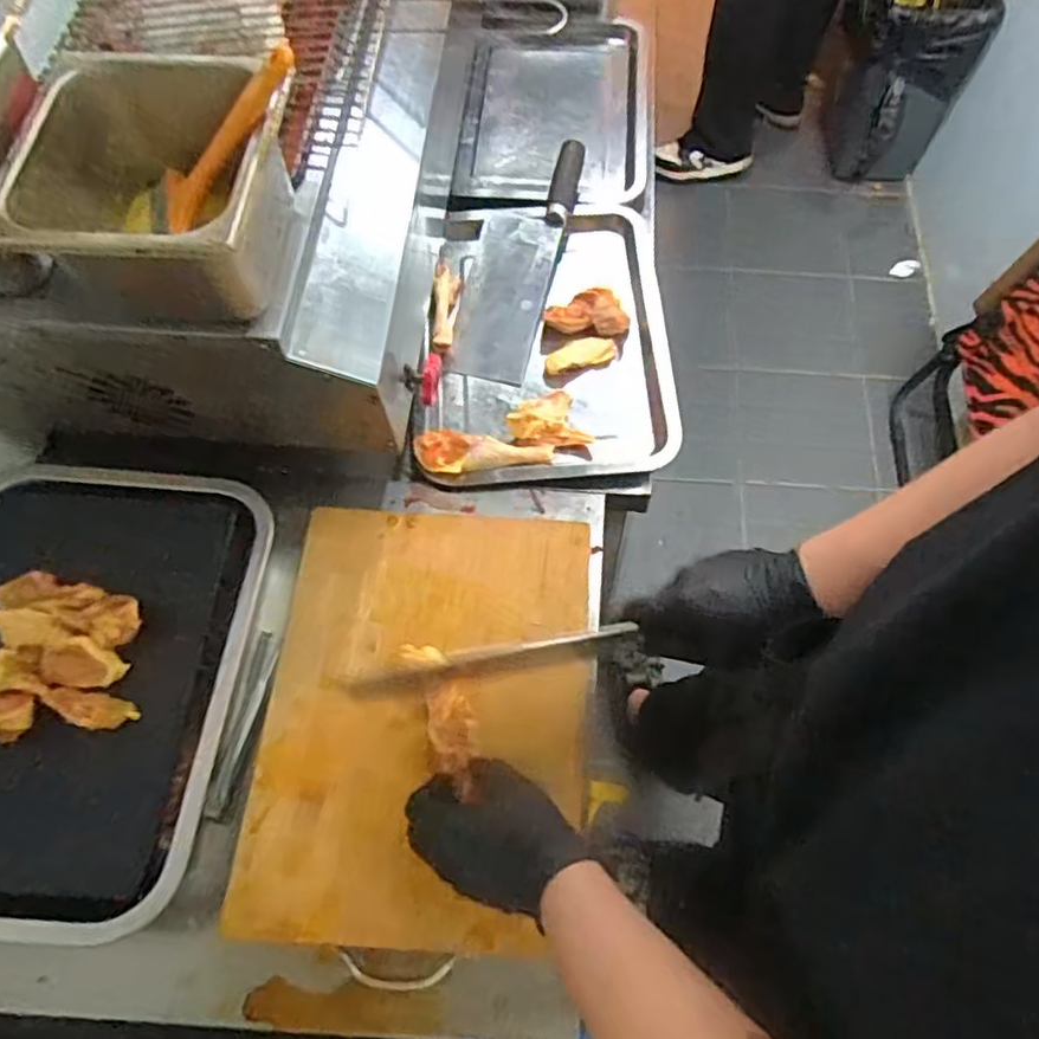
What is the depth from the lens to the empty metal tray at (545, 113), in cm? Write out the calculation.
Opposite edges: (463, 112), (650, 112)
Actual size parallel to the image plane ~ 23.9 cm
Size in pixels = 650 - 463 = 187 px
Focal length ~ 750 px
Distance = focal length * actual size / size in pixels = 750 * 23.9 / 187 = 95.9 cm
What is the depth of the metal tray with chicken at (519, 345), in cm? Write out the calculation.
Opposite edges: (522, 212), (522, 484)
Actual size parallel to the image plane ~ 28.8 cm
Size in pixels = 484 - 212 = 272 px
Distance = focal length * actual size / size in pixels = 750 * 28.8 / 272 = 79.4 cm
